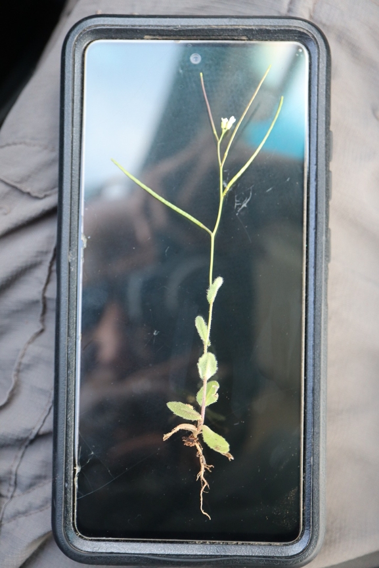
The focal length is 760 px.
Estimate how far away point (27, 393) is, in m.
0.254
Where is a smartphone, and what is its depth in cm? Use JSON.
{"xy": [191, 291], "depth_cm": 23.4}
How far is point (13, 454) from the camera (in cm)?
25.3
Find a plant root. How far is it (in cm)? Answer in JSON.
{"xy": [203, 466], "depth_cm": 23.2}
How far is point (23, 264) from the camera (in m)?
0.253
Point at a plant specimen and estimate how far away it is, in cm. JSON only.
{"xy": [211, 295], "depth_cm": 23.1}
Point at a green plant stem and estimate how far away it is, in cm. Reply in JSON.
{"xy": [211, 271], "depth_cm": 23.3}
